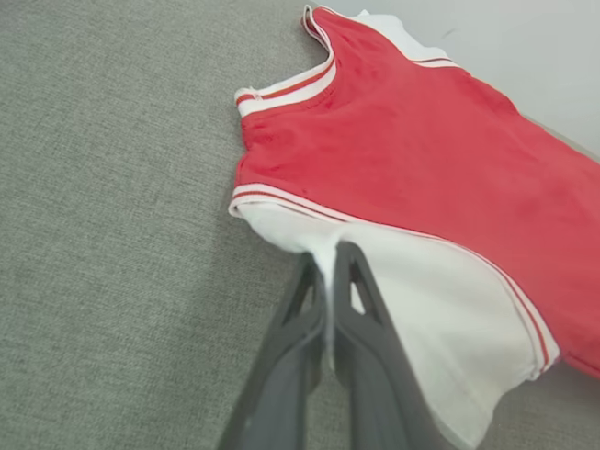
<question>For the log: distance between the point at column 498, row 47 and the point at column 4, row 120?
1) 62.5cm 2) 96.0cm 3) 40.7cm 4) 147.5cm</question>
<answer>1</answer>
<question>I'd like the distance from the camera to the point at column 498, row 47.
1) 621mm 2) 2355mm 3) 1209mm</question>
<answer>1</answer>
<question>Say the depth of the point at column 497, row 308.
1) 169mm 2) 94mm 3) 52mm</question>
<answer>1</answer>
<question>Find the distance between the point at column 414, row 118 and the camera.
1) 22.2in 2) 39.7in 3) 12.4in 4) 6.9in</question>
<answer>3</answer>
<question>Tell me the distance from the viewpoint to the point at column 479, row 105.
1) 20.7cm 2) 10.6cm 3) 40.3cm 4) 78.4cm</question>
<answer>3</answer>
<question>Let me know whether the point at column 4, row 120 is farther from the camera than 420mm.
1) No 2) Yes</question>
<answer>1</answer>
